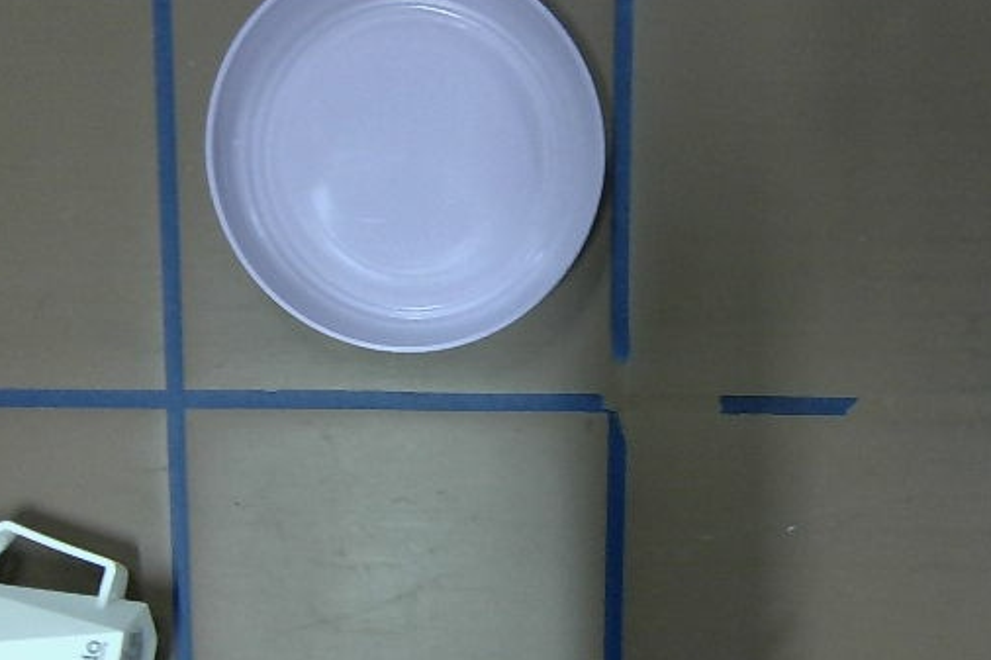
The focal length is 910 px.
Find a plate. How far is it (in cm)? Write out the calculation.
Pixel: (406, 120)
Edges: (206, 149), (604, 149)
Size in pixels = 604 - 206 = 398 px
Actual size ≈ 20.1 cm
Depth = focal length × actual size / size in pixels = 910 × 20.1 / 398 = 46.0 cm
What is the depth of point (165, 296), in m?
0.486
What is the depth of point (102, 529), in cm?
49.9
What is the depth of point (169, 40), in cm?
47.3
